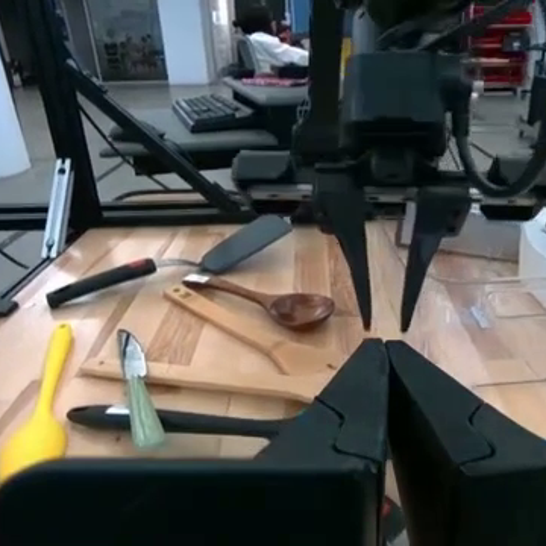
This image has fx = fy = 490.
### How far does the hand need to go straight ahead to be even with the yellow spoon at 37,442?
Approximately 7.5 inches.

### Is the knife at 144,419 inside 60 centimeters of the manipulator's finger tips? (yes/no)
yes

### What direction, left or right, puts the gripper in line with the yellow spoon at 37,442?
My answer: left.

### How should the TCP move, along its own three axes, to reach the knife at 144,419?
The gripper should go 5.7 inches left, 6.1 inches down and 7.3 inches forward.

